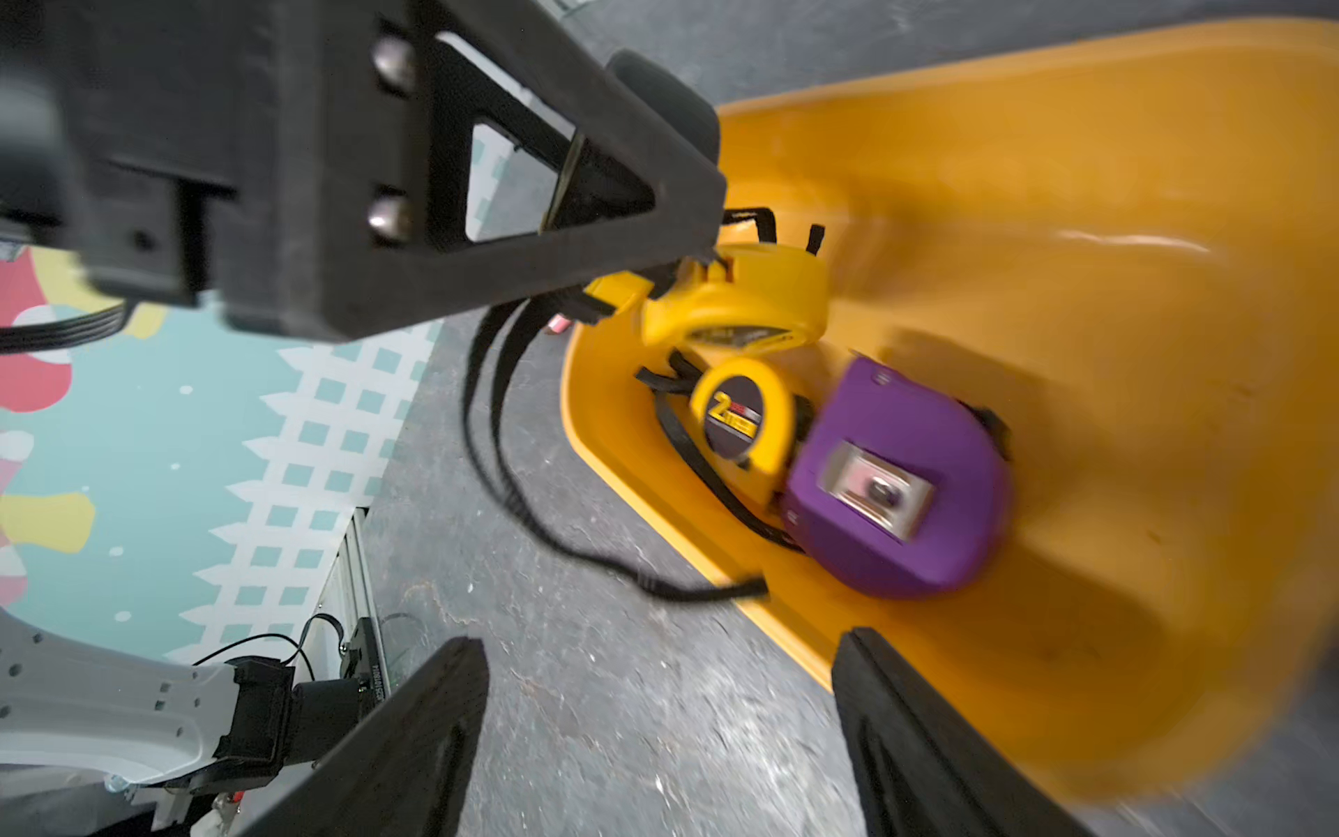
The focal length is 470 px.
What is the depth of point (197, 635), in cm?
63.1
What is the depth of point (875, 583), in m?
0.15
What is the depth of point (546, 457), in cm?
36.7
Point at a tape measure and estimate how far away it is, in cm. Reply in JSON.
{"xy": [750, 413], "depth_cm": 20.6}
